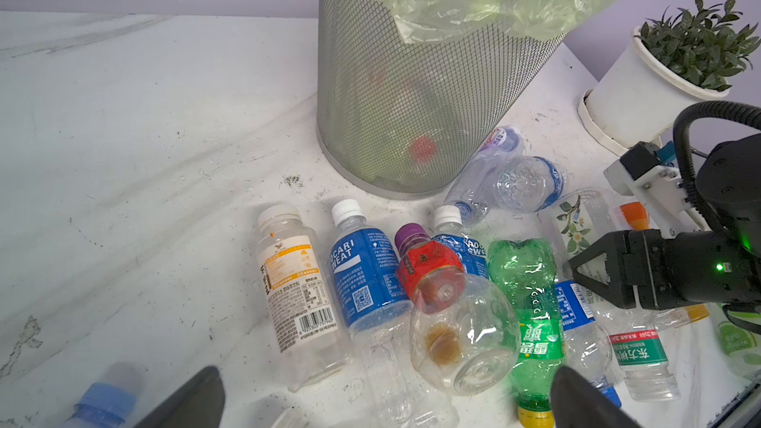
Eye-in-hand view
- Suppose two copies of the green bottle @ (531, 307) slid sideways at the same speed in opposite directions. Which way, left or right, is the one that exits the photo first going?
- right
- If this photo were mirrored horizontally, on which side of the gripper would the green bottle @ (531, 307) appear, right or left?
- left
